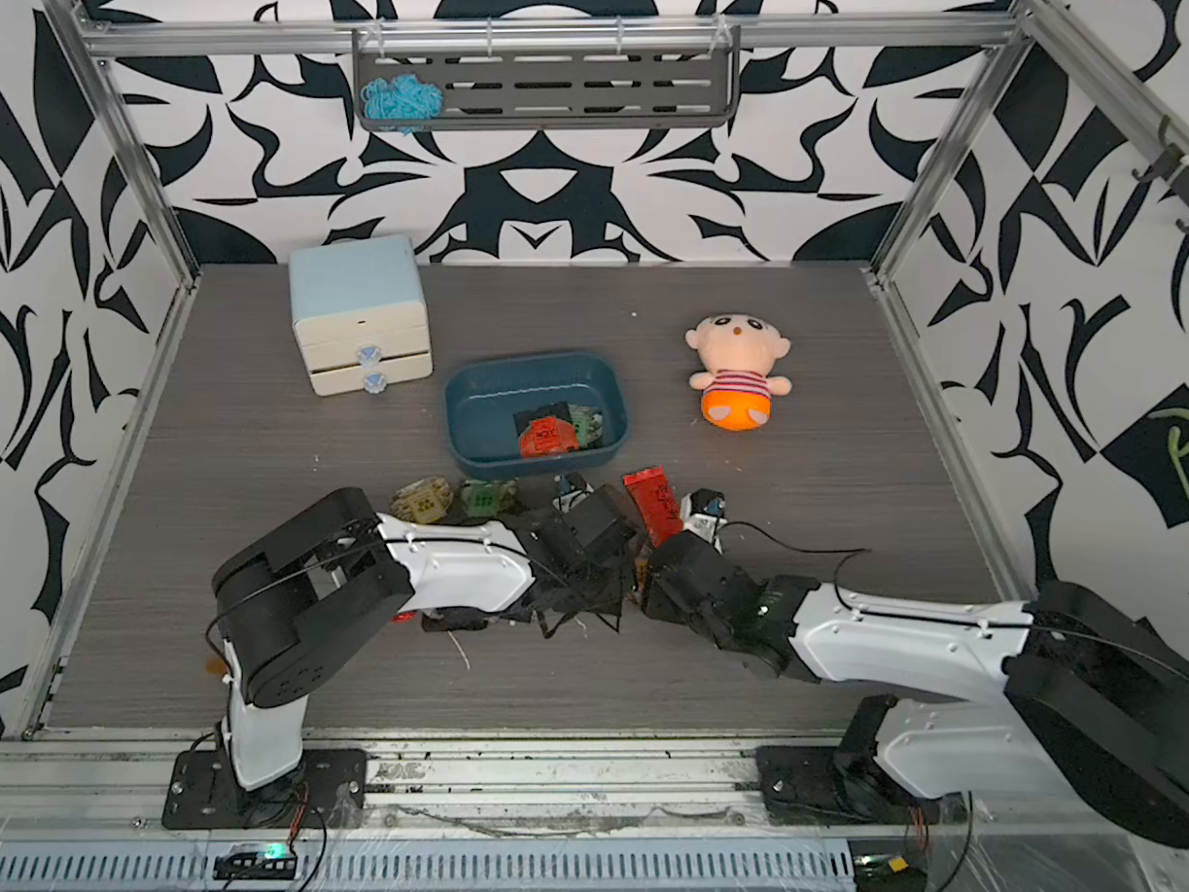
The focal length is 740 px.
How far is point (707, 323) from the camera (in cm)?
106.4
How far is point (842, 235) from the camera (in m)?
1.219
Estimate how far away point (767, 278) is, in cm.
124.9
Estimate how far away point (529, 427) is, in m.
1.021
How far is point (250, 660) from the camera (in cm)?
47.0
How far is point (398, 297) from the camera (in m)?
0.978
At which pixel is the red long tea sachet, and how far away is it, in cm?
(652, 495), 95.2 cm
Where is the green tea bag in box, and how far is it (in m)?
(589, 423), 1.026 m
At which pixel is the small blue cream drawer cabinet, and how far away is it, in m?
(361, 317), 0.968 m
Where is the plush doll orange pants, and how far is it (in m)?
(737, 384), 1.006 m
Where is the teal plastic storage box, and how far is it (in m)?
(484, 396), 1.053 m
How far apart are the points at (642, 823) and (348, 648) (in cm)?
45.5
